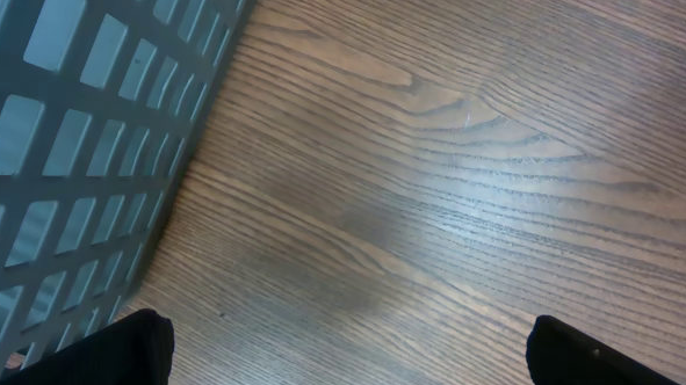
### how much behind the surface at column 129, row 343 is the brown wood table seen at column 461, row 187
About 0.187 meters.

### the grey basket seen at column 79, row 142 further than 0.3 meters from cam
No.

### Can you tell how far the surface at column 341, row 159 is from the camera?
About 0.276 meters.

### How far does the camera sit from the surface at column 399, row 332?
About 0.272 meters.

